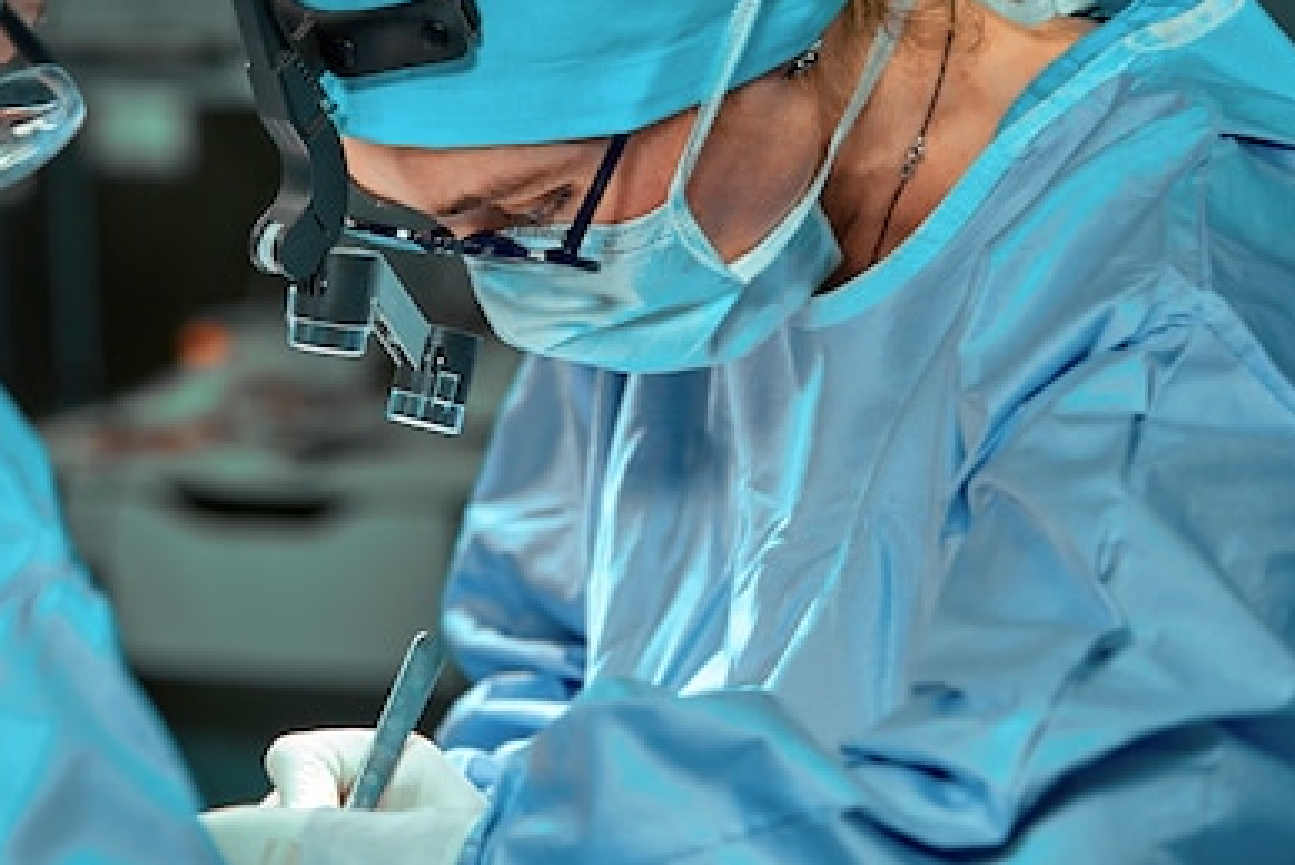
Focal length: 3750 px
<question>Between the thin neck chain at (916,141) and pixel (1039,632), what's the distance? Don't use digits.</question>
<answer>twenty-four centimetres</answer>
<question>Please report the distance between the lens and pixel (829,652). Don't use digits.</question>
<answer>one hundred thirty-three centimetres</answer>
<question>how far the surgeon's eyeglasses at (498,242) from pixel (979,716)
Don't use digits.</question>
<answer>twenty-seven centimetres</answer>
<question>What's the z-distance of pixel (1039,632) from the camera? Don't use digits.</question>
<answer>one hundred twenty-one centimetres</answer>
<question>distance from pixel (829,652) to pixel (829,8)? Don't use digits.</question>
<answer>twenty-three centimetres</answer>
<question>Camera distance of the thin neck chain at (916,141)? Don't use digits.</question>
<answer>one hundred thirty-nine centimetres</answer>
<question>Checking: how far is the surgeon's eyeglasses at (498,242) from my camera right now? Don't use digits.</question>
<answer>one hundred thirty-seven centimetres</answer>
<question>what is distance of pixel (829,8) to the camera
Don't use digits.</question>
<answer>one hundred thirty-four centimetres</answer>
